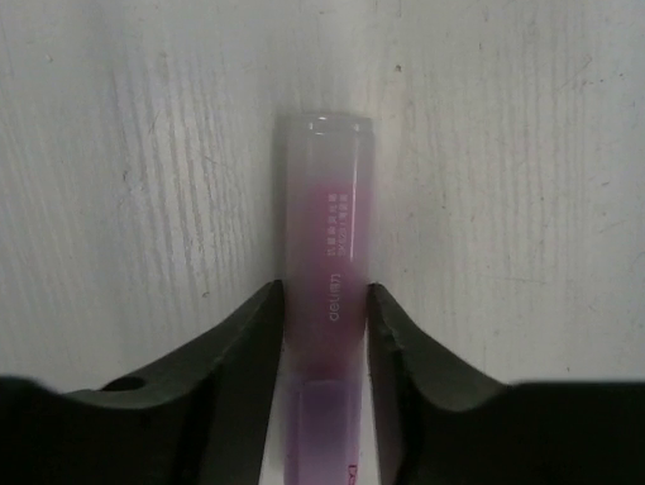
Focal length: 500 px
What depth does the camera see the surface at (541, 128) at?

13.9 cm.

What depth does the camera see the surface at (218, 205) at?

14.4 cm.

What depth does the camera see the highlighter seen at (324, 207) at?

13.4 cm.

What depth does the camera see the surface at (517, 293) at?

15.1 cm.

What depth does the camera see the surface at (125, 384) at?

7.7 cm.

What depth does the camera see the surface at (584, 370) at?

15.8 cm.

